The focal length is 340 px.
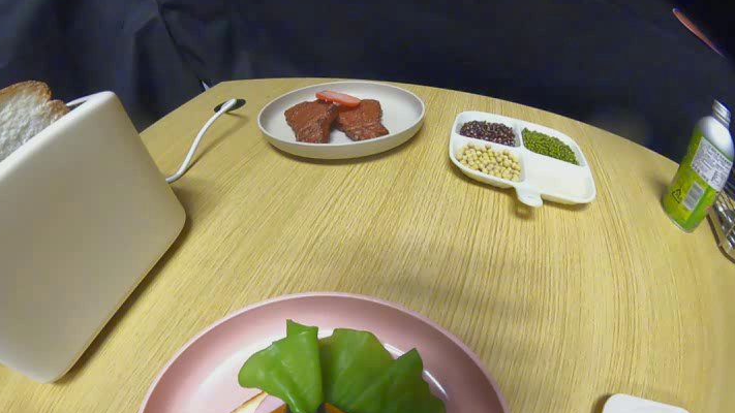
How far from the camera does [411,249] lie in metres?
0.268

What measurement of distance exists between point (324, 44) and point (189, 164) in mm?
503

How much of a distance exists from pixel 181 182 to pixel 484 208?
1.114ft

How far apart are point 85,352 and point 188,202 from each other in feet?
0.691

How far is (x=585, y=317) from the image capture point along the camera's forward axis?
209 millimetres

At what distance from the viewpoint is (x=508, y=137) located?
0.375 metres

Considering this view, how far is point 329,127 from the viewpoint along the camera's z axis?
392mm

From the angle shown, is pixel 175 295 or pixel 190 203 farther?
pixel 190 203

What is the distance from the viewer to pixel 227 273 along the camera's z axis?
0.253 metres

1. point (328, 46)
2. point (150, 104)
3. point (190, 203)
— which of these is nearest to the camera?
point (190, 203)

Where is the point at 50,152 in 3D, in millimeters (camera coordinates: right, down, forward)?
(-185, -53, 138)

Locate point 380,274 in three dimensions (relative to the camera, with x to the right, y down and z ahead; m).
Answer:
(0.011, 0.057, 0.249)

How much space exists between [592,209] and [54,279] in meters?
0.469

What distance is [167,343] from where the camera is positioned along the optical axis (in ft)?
0.643

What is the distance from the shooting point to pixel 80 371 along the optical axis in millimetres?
166

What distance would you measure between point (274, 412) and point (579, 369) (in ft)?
0.665

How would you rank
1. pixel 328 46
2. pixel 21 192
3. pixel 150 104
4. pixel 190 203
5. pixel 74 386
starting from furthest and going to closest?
pixel 150 104, pixel 328 46, pixel 190 203, pixel 74 386, pixel 21 192

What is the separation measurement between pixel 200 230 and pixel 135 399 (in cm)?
18.8

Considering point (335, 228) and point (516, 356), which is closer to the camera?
point (516, 356)

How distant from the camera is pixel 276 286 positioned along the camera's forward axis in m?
0.242

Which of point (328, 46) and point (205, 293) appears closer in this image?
point (205, 293)

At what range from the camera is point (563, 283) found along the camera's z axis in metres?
0.234

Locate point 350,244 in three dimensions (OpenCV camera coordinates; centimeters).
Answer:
(-1.3, 3.5, 27.4)
